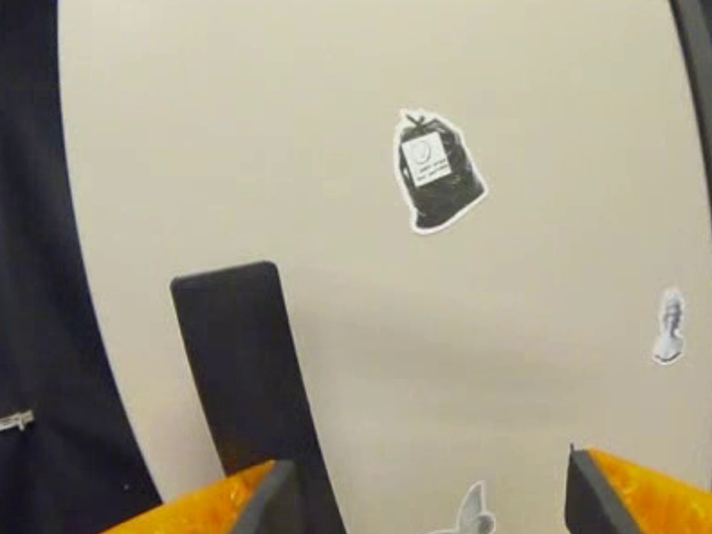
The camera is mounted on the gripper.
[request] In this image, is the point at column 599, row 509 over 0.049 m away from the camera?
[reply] Yes.
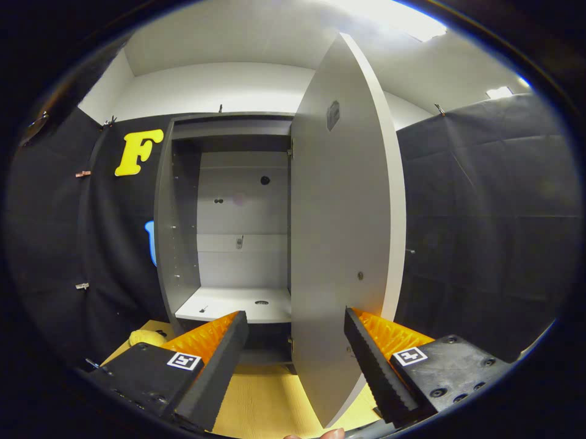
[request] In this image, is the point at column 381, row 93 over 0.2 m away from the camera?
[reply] No.
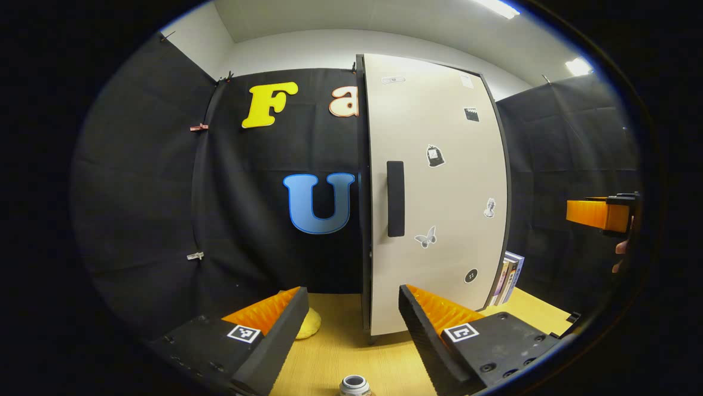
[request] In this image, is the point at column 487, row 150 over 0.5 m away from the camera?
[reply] No.
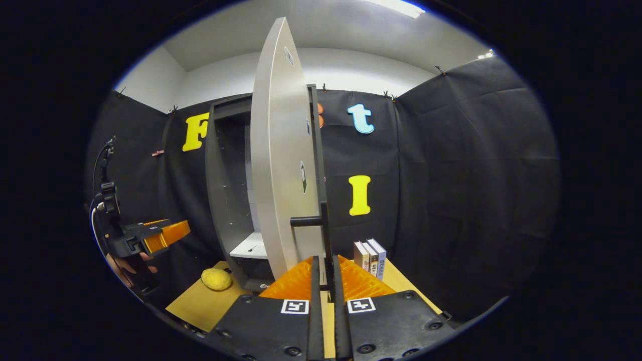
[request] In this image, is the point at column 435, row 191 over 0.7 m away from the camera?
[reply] Yes.
